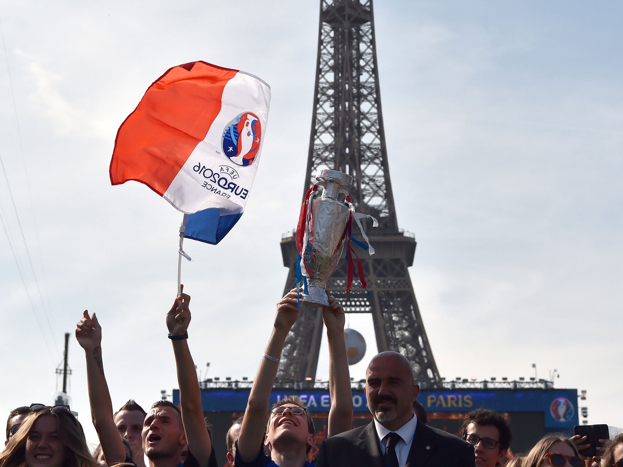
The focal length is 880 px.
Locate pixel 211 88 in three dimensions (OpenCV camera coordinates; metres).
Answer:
(-0.82, -1.20, 7.33)

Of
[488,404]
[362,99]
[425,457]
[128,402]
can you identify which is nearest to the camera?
[425,457]

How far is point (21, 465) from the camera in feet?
18.0

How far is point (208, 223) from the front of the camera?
22.4 ft

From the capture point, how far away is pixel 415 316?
1782 inches

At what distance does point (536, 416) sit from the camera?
38389 millimetres

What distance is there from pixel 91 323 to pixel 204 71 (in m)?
2.50

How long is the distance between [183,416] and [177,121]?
2653mm

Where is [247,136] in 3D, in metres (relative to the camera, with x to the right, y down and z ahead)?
(-0.52, -0.79, 7.18)

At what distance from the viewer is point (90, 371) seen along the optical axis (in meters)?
5.82

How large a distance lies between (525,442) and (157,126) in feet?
108

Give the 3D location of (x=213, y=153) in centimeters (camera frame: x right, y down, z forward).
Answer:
(-78, -64, 709)

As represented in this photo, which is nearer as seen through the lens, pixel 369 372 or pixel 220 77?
pixel 369 372

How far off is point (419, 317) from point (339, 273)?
193 inches

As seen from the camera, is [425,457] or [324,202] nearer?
[425,457]

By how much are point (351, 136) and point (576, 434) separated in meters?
42.3

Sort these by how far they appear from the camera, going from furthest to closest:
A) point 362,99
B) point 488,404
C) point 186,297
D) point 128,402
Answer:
point 362,99
point 488,404
point 128,402
point 186,297

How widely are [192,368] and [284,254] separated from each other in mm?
41276

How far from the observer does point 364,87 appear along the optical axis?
47393mm

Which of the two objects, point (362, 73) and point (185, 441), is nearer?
point (185, 441)

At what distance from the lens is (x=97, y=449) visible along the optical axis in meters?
6.84

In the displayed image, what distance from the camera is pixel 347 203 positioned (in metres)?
5.91

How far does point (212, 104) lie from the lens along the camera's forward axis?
7246 mm
